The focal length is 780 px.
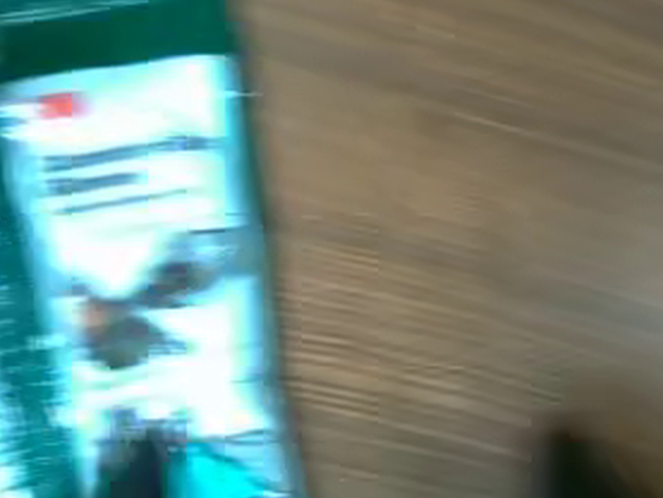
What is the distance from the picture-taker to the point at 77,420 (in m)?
0.225

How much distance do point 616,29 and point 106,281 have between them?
0.191 m

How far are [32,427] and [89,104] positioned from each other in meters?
0.092

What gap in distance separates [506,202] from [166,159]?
11.2cm

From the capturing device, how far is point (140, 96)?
227 millimetres

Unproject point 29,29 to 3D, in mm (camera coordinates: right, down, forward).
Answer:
(-87, -64, 225)

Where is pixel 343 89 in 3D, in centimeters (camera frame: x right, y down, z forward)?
(0.4, -5.2, 25.1)

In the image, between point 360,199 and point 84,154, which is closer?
point 84,154

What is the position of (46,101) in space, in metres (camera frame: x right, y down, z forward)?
(-0.081, -0.042, 0.223)

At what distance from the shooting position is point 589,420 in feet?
0.871

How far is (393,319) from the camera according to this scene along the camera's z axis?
254 mm

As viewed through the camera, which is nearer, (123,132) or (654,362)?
(123,132)

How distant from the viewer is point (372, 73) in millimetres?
253

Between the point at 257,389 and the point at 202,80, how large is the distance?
0.302 feet

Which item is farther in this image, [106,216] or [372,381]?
[372,381]

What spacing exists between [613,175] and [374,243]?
89 millimetres

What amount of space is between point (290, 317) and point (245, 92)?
7.2 cm

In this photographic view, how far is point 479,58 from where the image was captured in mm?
258

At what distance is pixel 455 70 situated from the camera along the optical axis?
0.257 meters

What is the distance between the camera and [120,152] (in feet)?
0.739

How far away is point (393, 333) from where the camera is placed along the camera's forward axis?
25.4 cm
